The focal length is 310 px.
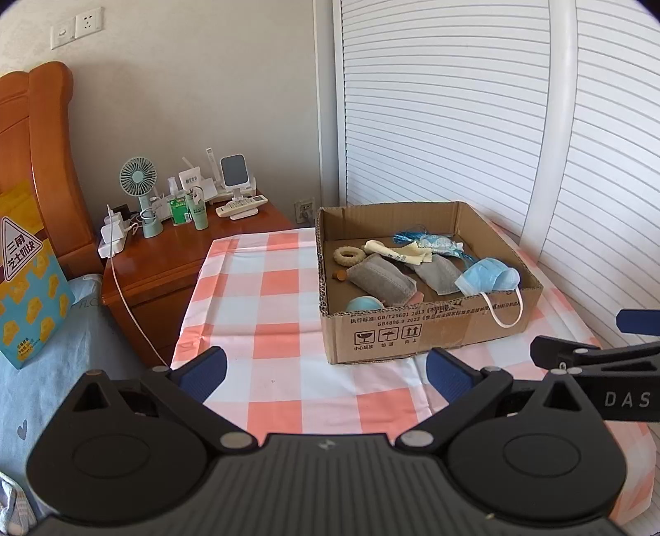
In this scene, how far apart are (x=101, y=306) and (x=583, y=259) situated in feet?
3.159

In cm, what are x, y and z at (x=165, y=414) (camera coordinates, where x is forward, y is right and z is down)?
(7.2, -4.5, 3.9)

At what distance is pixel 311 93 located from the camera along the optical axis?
92.8 cm

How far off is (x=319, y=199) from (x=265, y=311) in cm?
85.8

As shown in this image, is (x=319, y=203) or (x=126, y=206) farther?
(x=319, y=203)

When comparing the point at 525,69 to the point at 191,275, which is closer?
the point at 525,69

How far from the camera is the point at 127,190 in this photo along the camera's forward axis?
25.45 inches

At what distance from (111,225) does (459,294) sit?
2.565 feet

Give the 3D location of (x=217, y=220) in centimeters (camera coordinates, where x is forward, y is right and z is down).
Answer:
(76.1, -28.3, -14.9)

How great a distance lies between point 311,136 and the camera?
1019 mm

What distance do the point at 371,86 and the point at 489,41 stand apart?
0.432m

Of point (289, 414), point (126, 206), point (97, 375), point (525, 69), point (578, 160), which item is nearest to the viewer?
point (97, 375)

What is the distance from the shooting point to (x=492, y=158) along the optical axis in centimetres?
53.6

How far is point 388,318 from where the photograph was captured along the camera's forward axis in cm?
28.8

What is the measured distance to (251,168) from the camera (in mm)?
986

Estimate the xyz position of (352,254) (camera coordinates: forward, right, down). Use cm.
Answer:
(46.6, 4.0, -3.5)

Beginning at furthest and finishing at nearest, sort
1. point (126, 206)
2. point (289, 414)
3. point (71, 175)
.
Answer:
point (126, 206) → point (71, 175) → point (289, 414)

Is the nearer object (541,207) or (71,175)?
(541,207)

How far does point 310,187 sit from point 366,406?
980mm

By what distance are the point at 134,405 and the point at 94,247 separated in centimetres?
77.4

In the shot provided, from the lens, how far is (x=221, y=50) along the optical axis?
0.712 meters

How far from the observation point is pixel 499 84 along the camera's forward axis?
1.442 ft

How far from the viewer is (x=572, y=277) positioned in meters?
0.418
